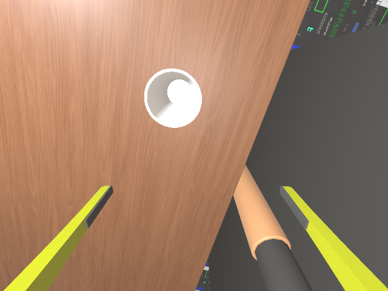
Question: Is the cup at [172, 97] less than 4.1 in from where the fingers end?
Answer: No

